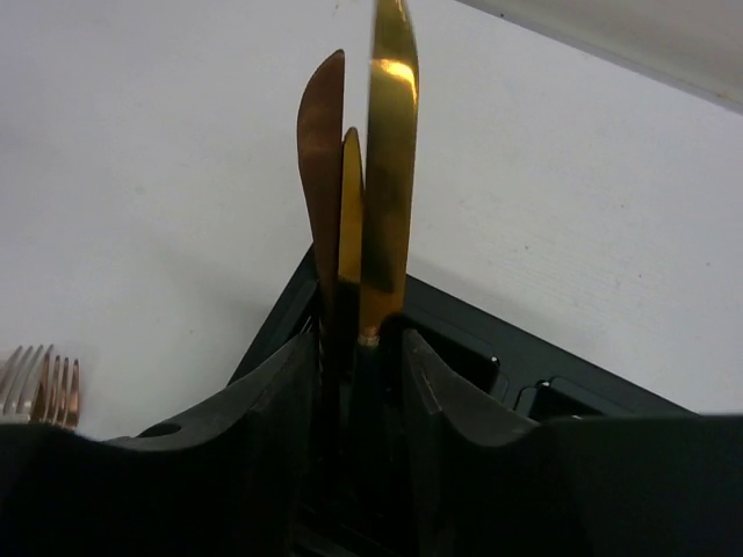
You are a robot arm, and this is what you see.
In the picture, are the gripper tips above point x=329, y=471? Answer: Yes.
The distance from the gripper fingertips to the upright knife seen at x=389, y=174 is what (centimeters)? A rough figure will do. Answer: Looks like 6 cm.
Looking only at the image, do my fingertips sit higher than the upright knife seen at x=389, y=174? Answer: No.
